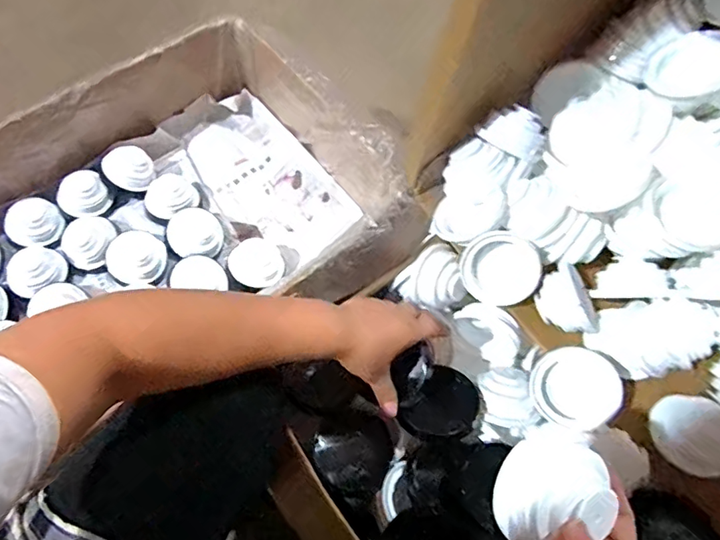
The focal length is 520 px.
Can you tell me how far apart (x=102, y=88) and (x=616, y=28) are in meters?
0.661

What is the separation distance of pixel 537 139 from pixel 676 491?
395mm

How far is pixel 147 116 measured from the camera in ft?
2.643

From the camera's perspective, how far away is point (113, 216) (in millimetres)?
790

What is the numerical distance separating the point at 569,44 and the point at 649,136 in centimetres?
15.4

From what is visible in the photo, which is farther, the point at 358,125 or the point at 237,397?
the point at 358,125

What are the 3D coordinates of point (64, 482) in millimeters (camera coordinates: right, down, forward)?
(-276, 198, 442)

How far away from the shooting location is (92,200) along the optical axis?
77.3 cm

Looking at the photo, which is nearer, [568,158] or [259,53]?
[568,158]

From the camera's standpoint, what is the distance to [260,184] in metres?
0.861

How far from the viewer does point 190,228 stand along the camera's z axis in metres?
0.758

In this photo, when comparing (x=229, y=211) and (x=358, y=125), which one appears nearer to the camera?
(x=358, y=125)

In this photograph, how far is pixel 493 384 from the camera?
571 millimetres

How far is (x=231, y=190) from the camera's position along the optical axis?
84.9cm

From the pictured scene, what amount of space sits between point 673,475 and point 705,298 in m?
0.180

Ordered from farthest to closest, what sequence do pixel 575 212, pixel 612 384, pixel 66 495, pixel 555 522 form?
pixel 575 212 > pixel 612 384 > pixel 66 495 > pixel 555 522

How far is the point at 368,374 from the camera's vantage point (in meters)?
0.492

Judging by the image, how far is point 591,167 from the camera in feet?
1.922

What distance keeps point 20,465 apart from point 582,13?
0.678 meters

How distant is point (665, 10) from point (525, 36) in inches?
5.31

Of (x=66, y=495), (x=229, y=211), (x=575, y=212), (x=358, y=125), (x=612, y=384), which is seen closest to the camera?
(x=66, y=495)

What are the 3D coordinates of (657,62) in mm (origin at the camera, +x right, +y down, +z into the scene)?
(310, -216, 599)

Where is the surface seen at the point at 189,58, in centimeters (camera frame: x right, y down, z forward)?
(-26.4, -32.0, 79.0)
